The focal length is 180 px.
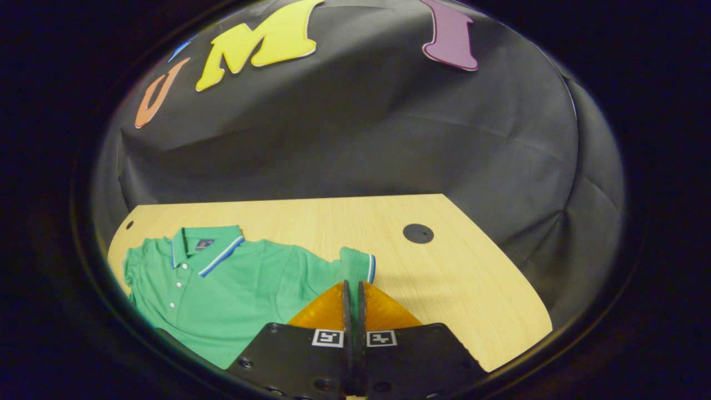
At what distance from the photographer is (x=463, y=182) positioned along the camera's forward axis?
0.394m

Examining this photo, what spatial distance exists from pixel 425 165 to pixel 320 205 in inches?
10.00

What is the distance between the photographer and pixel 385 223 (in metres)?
0.330

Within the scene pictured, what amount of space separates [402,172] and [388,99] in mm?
185

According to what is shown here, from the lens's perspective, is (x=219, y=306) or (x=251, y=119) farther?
(x=251, y=119)

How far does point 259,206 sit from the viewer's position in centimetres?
37.5

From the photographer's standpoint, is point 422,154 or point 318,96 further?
point 422,154

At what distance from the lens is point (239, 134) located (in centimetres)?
30.1

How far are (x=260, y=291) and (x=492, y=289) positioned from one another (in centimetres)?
31.7

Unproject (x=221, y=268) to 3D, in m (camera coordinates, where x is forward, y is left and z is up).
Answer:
(0.202, 0.189, -0.083)

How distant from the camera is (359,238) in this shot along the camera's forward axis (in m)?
0.294

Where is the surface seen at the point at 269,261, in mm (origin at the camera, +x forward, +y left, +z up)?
(229, 116, -70)

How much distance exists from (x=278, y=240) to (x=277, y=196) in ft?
0.565

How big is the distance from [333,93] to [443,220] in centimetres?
35.8

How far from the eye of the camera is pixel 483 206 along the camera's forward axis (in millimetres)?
431

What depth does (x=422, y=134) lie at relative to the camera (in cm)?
33.0

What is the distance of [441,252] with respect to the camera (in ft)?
0.865

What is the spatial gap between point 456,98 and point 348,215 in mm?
379

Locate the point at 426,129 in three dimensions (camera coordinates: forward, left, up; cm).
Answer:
(32.1, -15.4, 20.9)

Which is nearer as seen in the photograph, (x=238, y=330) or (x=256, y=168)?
(x=238, y=330)

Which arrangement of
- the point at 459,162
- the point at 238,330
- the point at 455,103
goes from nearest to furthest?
the point at 238,330, the point at 455,103, the point at 459,162

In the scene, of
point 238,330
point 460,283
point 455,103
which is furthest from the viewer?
point 455,103

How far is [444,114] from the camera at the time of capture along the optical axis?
0.968 ft
